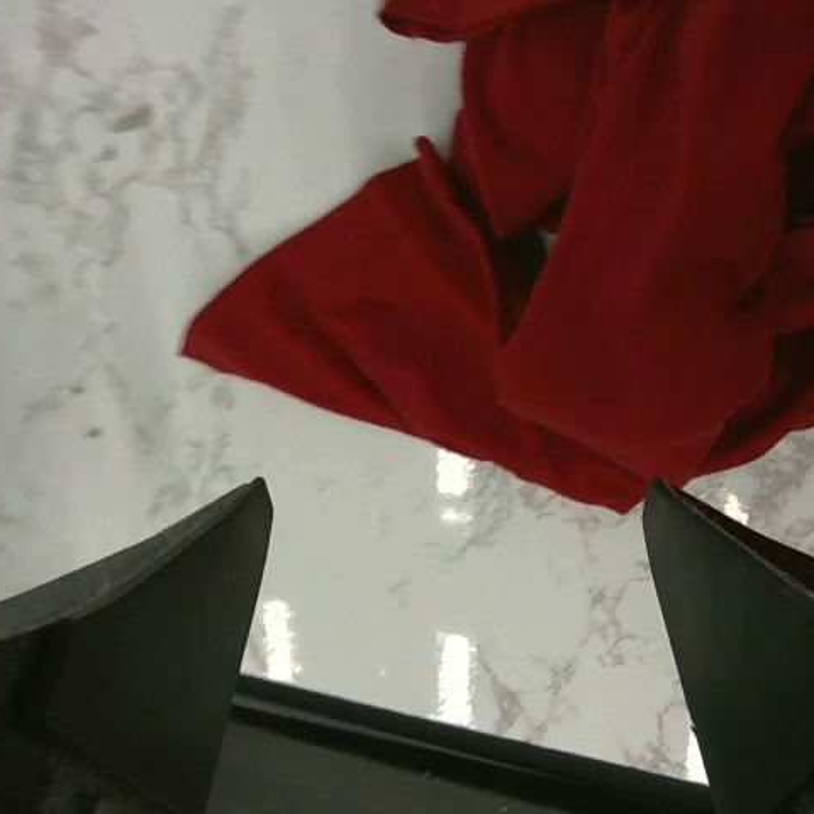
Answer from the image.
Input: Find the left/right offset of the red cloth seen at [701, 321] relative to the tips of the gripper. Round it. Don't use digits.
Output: Right by seven centimetres
